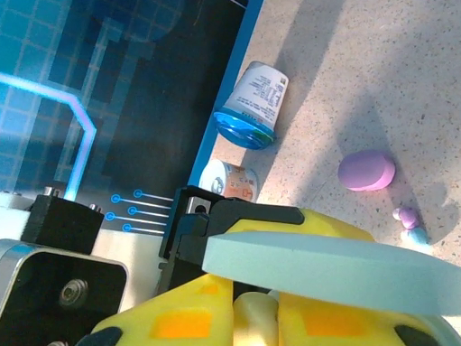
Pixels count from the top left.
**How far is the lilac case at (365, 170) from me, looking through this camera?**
36.4 cm

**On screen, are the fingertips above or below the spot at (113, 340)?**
above

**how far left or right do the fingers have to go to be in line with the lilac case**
right 11.5 cm

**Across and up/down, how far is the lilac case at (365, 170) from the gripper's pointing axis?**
right 11.5 cm and down 10.0 cm

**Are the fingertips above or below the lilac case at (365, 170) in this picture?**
below

